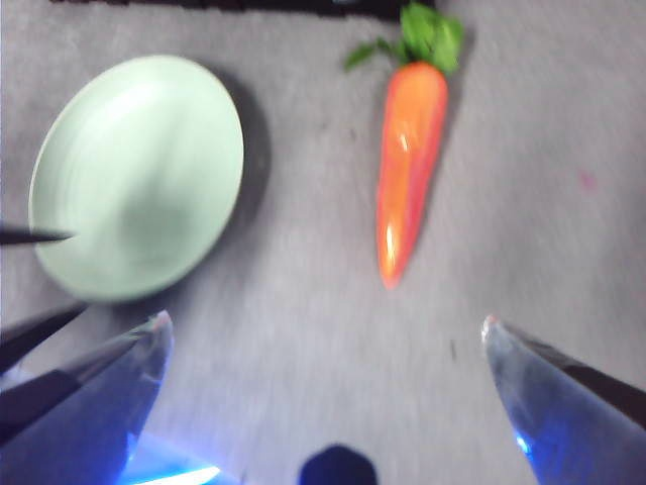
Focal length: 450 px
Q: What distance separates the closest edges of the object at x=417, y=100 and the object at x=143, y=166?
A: 8.8 cm
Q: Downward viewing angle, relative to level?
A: 69°
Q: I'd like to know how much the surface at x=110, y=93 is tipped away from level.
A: 54°
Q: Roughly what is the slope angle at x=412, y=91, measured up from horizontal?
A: 8°
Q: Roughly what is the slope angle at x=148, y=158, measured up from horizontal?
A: 1°
